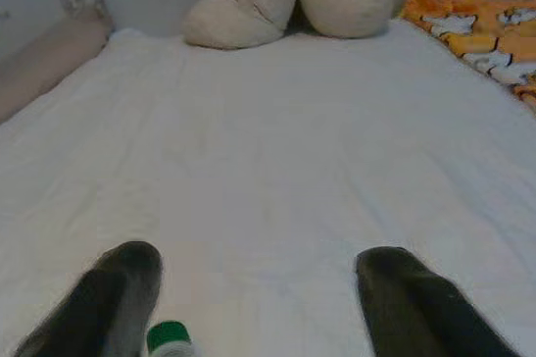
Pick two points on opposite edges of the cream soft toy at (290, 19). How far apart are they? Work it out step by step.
Physical span ≈ 44.7 cm
Endpoints: (185, 19), (388, 19)
Span in pixels = 388 - 185 = 203 px
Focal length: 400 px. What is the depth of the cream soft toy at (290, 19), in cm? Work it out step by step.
Distance = focal length × physical span / span in pixels = 400 × 44.7 / 203 = 88.1 cm
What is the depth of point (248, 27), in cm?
86.2
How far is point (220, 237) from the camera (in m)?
0.386
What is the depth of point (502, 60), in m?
0.692
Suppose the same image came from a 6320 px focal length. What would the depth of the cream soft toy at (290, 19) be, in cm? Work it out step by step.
Distance = focal length × physical span / span in pixels = 6320 × 44.7 / 203 = 1391.6 cm
